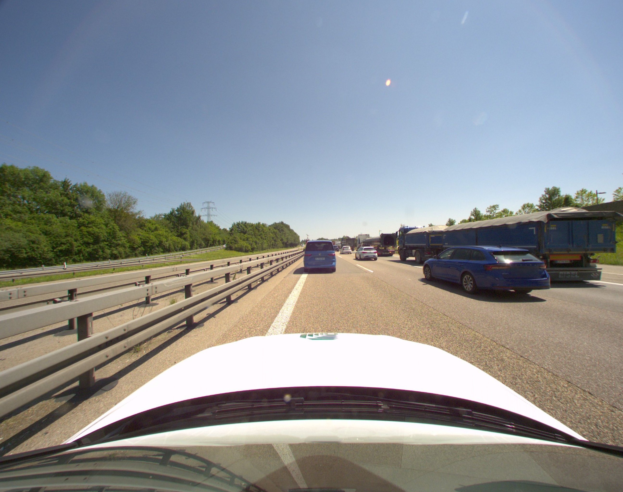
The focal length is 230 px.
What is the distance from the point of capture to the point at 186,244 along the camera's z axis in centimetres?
7658

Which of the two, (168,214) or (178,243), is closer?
(178,243)

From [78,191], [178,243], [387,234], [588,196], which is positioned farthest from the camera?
[178,243]

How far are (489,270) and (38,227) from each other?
169 ft

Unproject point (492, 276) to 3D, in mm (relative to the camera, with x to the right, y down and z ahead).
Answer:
(4738, 834, 6252)

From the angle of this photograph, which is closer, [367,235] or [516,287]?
[516,287]

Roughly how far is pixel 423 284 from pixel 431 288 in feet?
2.99

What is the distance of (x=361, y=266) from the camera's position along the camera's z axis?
55.3 ft

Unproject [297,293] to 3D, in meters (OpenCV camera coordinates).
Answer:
(-0.61, 1.57, 7.52)

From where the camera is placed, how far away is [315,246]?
13.5 m

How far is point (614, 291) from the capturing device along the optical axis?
7049 millimetres

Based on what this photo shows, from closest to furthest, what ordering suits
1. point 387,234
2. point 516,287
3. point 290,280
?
point 516,287
point 290,280
point 387,234

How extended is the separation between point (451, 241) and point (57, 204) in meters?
55.8

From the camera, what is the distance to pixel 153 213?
7550cm

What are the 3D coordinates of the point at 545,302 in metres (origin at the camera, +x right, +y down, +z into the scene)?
(5.81, 1.44, 5.90)

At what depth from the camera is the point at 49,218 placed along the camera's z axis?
34330 mm

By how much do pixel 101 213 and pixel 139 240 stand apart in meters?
10.4

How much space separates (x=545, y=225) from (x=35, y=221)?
5417 centimetres

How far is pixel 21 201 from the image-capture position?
32.9 m

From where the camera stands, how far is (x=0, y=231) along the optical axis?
93.2ft

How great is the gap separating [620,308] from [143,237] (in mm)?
67219

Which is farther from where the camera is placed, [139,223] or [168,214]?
[168,214]

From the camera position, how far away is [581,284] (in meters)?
8.25
